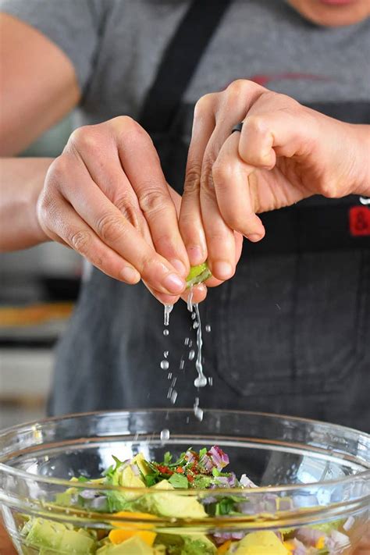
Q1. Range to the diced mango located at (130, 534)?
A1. 712 mm from the camera.

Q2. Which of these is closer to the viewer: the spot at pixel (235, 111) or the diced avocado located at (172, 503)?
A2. That's the diced avocado located at (172, 503).

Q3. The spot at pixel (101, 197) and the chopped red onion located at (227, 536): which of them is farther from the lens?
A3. The spot at pixel (101, 197) is further.

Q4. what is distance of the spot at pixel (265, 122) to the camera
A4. 804 mm, roughly.

